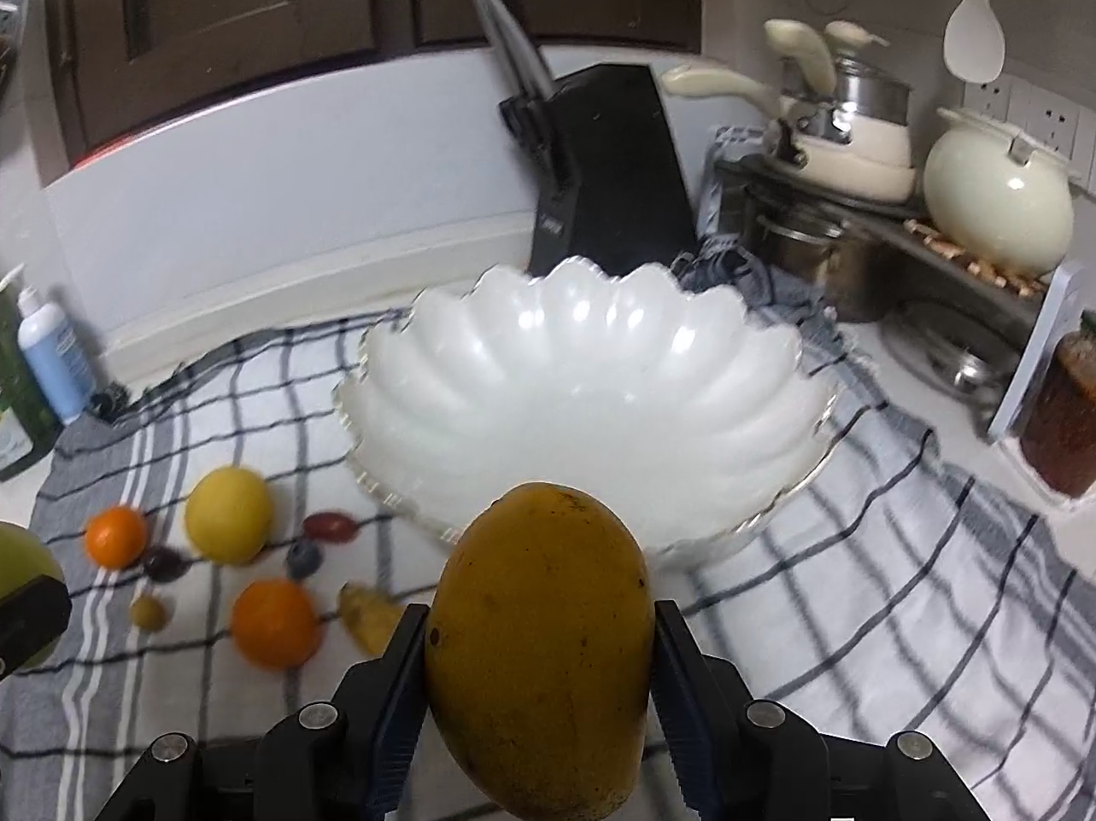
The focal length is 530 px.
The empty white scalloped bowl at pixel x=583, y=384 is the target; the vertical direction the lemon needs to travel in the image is up.
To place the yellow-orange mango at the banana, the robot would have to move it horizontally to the left in the image.
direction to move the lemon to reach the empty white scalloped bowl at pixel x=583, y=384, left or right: right
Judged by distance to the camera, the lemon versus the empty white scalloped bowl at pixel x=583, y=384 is closer.
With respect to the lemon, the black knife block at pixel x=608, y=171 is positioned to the right in the frame.
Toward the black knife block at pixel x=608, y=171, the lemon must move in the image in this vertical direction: up.
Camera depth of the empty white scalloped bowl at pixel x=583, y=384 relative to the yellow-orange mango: farther.
